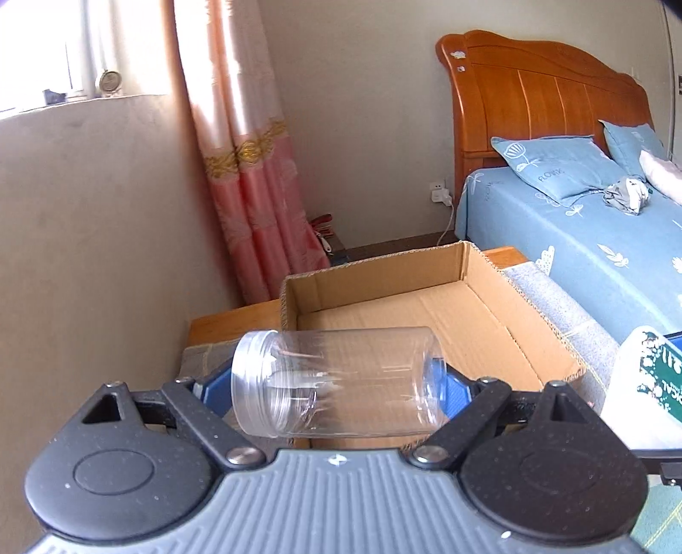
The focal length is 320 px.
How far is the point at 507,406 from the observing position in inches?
3.20

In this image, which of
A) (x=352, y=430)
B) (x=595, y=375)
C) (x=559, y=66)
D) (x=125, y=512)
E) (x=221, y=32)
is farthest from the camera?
(x=559, y=66)

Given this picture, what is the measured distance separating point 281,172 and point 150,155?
0.57 meters

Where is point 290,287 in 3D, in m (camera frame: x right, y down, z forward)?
(-0.062, 0.013, 0.386)

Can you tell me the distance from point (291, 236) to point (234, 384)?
2.380ft

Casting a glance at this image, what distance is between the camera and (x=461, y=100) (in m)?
1.07

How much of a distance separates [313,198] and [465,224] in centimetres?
67.0

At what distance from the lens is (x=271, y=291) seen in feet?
2.55

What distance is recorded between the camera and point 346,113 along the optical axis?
1.19m

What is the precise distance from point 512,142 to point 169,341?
1.34 m

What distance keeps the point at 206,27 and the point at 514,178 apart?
115.0 centimetres

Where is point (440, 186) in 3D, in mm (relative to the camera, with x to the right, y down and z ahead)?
(478, -438, 1436)

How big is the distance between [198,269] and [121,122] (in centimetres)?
31.3

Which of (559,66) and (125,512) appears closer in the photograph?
(125,512)

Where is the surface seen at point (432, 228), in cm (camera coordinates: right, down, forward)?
(46.2, -24.4, 155.1)

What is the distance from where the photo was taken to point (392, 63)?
109.5 centimetres

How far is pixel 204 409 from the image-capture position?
76 mm

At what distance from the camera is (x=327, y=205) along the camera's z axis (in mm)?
1393

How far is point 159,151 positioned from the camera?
43.8cm

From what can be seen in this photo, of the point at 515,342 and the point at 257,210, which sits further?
the point at 257,210

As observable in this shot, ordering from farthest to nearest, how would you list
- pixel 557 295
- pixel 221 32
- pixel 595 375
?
pixel 221 32 → pixel 557 295 → pixel 595 375

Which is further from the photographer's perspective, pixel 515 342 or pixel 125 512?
pixel 515 342

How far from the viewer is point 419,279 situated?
0.42 m
